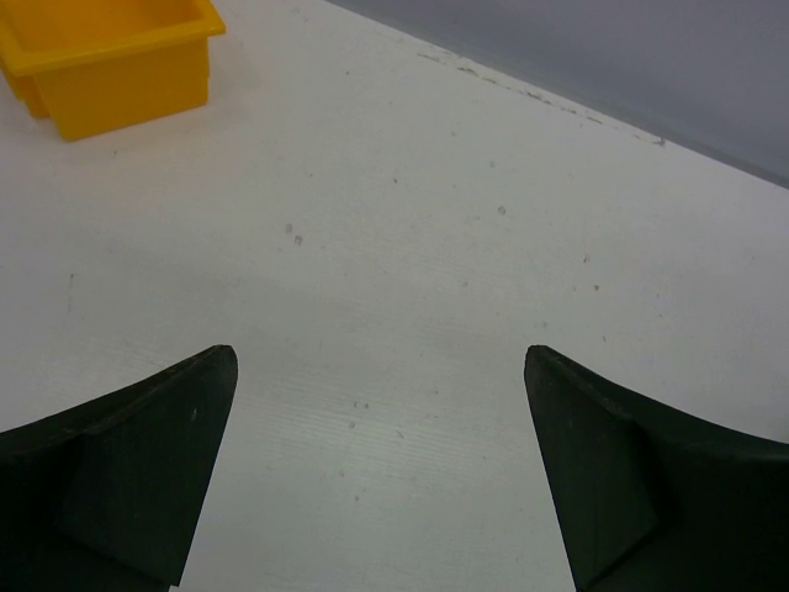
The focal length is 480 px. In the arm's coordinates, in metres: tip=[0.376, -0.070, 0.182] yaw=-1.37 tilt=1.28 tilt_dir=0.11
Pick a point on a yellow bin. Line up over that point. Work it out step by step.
Yellow bin: pixel (100, 67)
Where the gripper would land: (302, 451)
Gap right in the image ≈ -0.149 m
Gap up in the image ≈ 0.211 m
Image right, in the arm's axes = (cos(yaw), sin(yaw)) = (cos(-1.37), sin(-1.37)) = (0.199, -0.980)
Image up, in the arm's axes = (-sin(yaw), cos(yaw)) = (0.980, 0.199)
Move = gap right × image right + gap up × image up = -0.149 × (0.199, -0.980) + 0.211 × (0.980, 0.199) = (0.177, 0.188) m
New position = tip + move = (0.376, -0.070) + (0.177, 0.188) = (0.553, 0.118) m
Distance to move = √(0.177² + 0.188²) = 0.258 m
Lined up to begin with (within 0.02 m)? 0.258 ≥ 0.02, so no
